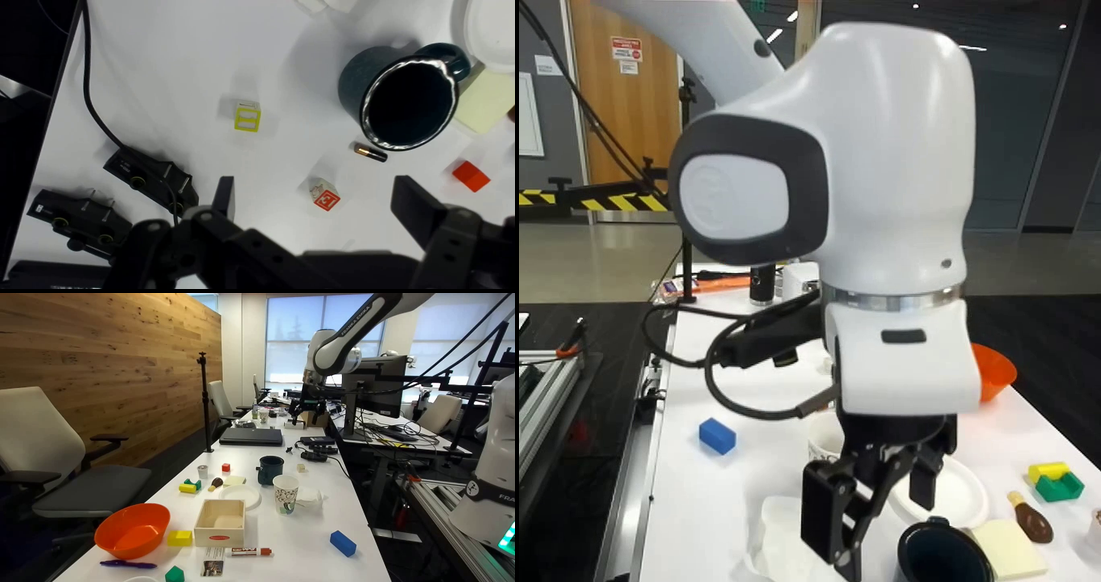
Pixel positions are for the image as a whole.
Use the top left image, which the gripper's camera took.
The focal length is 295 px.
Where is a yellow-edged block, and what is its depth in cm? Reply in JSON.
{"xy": [247, 116], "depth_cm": 37.4}
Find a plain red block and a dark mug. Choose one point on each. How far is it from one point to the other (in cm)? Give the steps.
Plain red block: at (471, 176), depth ≈ 44.2 cm
Dark mug: at (402, 101), depth ≈ 35.8 cm
Offset across the image ≈ 17.5 cm
Depth offset = 44.2 - 35.8 = 8.4 cm
Straight-line distance = √(offset across the image² + depth offset²) = √(17.5² + 8.4²) = 19.4 cm
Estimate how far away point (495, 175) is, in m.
0.47
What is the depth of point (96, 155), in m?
0.41
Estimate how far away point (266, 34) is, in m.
0.35
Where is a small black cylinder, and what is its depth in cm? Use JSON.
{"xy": [370, 152], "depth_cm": 41.6}
